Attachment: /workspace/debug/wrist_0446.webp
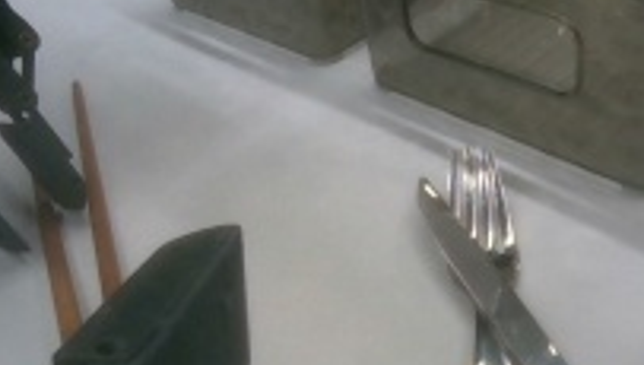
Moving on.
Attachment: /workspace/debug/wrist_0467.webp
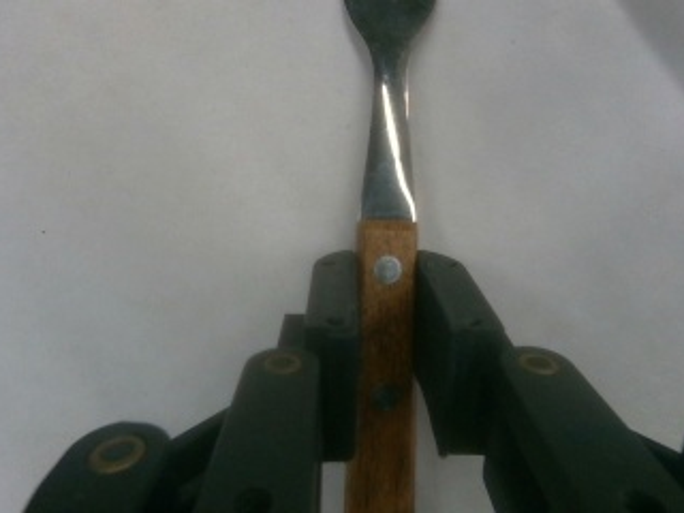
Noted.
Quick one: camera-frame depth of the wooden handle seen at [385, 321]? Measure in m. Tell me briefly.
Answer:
0.084 m, roughly.
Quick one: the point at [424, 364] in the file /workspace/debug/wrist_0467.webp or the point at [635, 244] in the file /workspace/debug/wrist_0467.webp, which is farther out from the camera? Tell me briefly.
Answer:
The point at [635, 244] in the file /workspace/debug/wrist_0467.webp is further.
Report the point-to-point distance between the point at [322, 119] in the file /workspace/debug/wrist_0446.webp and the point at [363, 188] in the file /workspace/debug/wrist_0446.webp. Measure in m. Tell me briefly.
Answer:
~0.058 m
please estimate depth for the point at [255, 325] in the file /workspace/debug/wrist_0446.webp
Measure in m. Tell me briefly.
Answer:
It's roughly 0.234 m from the lens.
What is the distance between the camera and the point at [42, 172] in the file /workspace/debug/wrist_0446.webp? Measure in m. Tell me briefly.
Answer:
The depth is 0.286 m.
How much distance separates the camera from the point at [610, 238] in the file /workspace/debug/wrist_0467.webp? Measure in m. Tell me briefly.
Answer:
I'd say 0.113 m.
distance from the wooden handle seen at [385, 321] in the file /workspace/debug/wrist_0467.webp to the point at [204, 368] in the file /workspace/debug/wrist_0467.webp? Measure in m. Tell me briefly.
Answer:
About 0.053 m, straight-line.
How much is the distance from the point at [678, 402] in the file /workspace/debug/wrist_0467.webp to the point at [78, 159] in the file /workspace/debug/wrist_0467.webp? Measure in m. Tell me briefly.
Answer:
Roughly 0.158 m in a straight line.
